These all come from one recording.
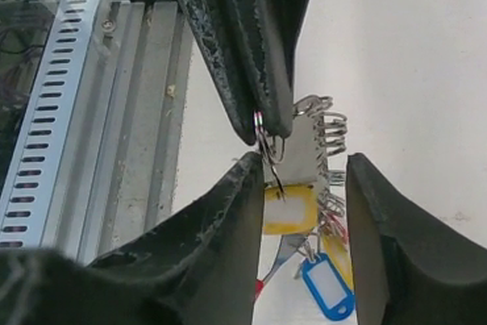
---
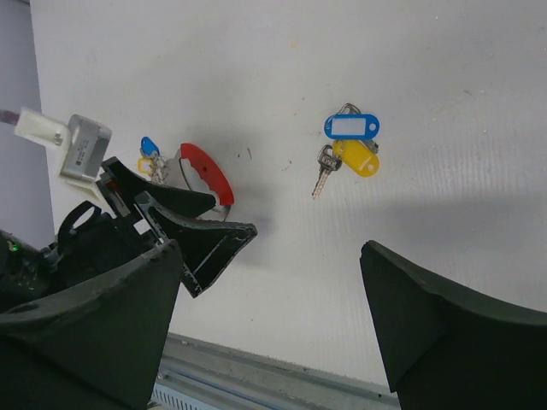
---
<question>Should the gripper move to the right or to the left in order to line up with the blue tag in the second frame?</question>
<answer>Right.</answer>
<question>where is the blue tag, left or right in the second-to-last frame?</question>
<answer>Right.</answer>
